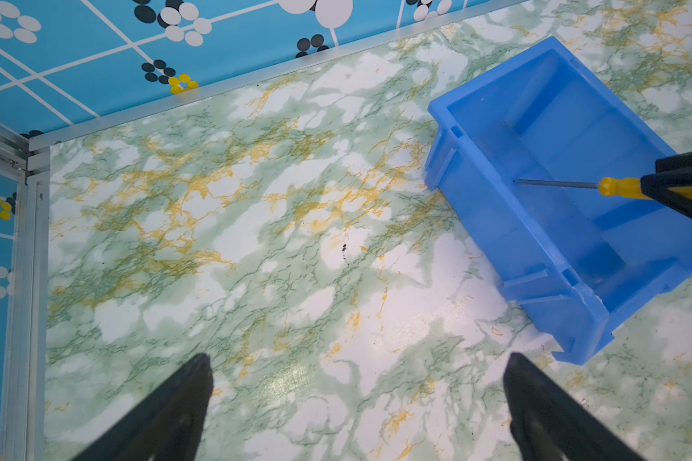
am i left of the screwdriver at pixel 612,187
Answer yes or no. yes
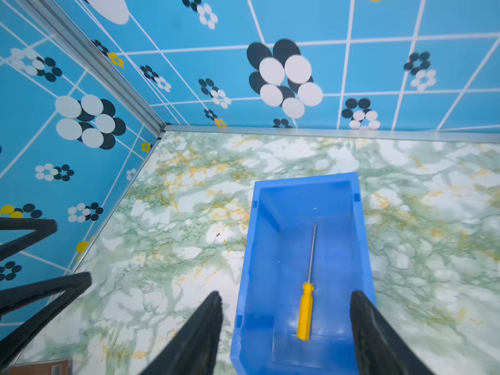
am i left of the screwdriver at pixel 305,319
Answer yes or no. yes
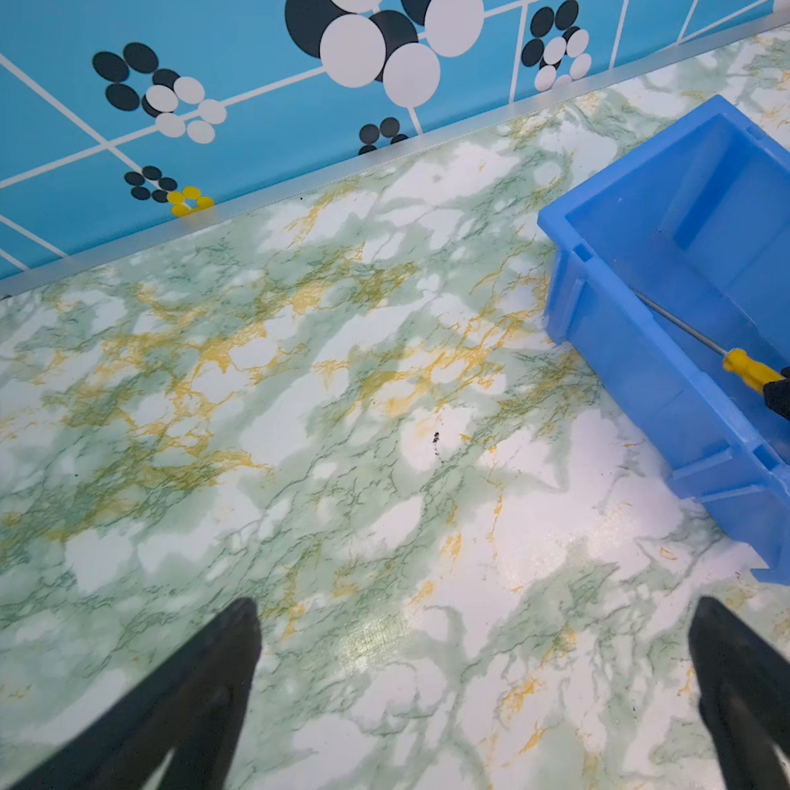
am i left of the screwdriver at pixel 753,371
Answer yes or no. yes
